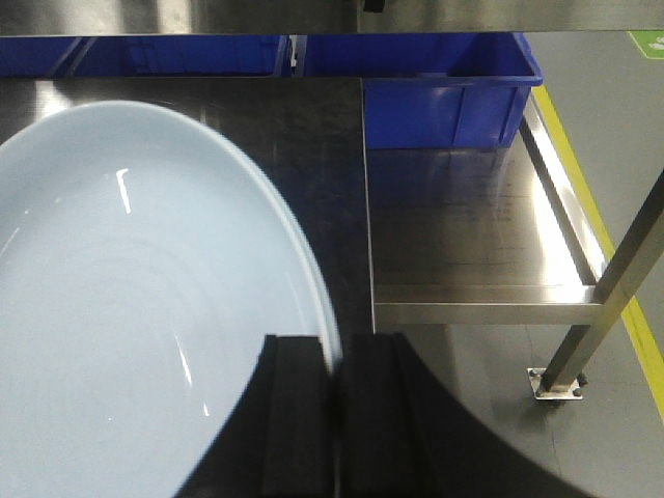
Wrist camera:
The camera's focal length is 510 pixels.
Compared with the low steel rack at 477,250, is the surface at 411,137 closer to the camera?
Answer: No
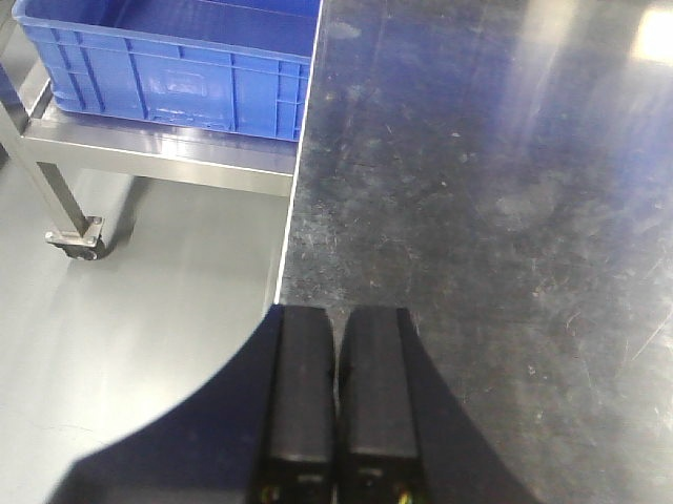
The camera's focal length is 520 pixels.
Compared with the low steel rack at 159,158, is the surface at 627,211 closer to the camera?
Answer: Yes
